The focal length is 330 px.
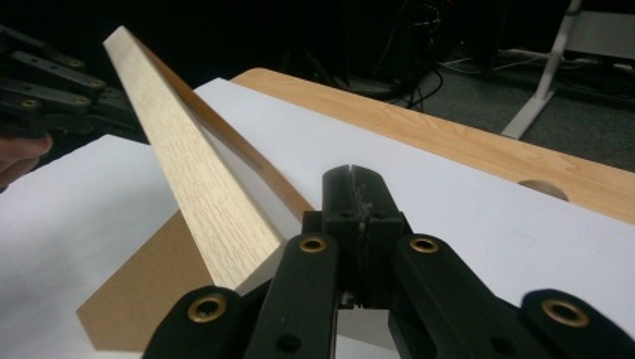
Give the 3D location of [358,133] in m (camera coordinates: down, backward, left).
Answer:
(-0.059, -0.424, -0.054)

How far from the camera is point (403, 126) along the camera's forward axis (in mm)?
458

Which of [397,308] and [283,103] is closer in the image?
[397,308]

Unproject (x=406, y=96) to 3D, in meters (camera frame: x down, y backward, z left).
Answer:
(-0.420, -1.652, -0.455)

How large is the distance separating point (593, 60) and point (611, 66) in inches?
3.07

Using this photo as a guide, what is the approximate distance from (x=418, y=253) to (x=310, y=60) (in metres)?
1.589

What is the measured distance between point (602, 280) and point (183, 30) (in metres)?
1.158

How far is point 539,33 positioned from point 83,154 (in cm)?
190.9

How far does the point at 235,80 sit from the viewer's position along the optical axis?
0.637 meters

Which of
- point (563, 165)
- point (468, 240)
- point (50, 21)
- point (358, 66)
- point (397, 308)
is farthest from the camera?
point (358, 66)

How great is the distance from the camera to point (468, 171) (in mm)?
351

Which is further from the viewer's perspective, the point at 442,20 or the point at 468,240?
the point at 442,20

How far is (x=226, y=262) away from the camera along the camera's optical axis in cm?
8.7

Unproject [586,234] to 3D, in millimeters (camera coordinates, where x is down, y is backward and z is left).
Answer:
(48, -278, -232)

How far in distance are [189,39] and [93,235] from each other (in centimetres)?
89.7

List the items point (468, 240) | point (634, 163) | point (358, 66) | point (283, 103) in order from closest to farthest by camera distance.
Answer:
point (468, 240), point (283, 103), point (634, 163), point (358, 66)

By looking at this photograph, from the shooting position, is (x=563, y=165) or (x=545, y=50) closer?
(x=563, y=165)

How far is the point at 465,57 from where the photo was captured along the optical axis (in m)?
1.769

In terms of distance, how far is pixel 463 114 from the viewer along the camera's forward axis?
4.900ft

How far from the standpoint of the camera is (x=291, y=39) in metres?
1.461

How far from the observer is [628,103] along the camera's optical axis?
4.580 ft

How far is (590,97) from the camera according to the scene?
57.44 inches

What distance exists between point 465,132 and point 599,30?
4.155 feet
